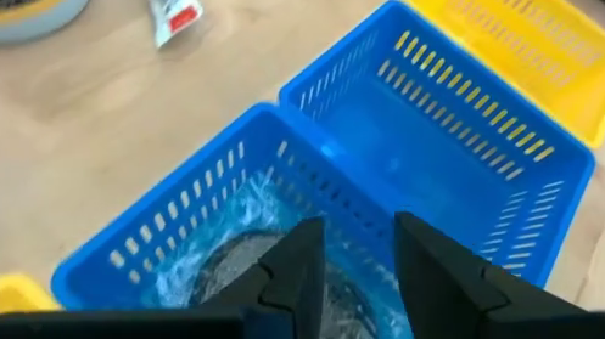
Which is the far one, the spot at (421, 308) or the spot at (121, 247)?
spot at (121, 247)

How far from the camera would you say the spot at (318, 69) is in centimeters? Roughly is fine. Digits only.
20

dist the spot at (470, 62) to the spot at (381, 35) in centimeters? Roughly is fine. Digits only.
6

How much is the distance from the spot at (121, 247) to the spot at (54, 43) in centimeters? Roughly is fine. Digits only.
15

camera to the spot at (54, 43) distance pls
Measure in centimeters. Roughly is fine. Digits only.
24

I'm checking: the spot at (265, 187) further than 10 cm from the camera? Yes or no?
Yes.

